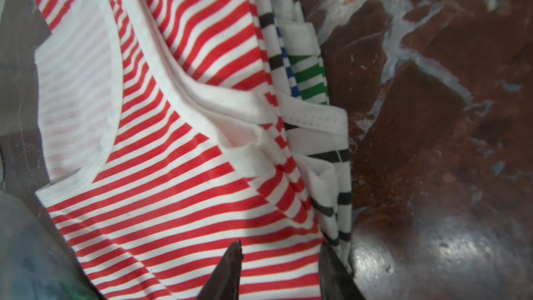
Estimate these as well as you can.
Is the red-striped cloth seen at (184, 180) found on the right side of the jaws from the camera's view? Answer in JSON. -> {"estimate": false}
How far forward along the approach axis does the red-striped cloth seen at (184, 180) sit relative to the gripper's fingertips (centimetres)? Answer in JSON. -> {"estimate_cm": 3}
